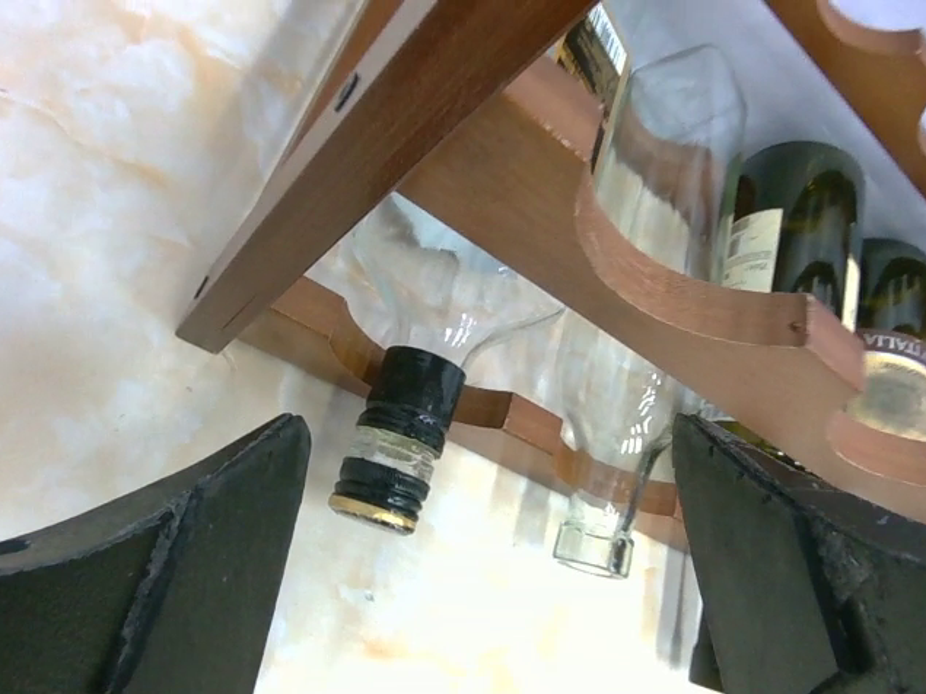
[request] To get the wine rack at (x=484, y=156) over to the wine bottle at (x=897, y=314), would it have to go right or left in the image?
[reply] right
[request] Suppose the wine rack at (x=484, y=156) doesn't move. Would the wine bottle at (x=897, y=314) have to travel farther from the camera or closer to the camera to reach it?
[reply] closer
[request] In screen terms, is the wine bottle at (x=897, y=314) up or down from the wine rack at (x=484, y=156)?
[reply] down
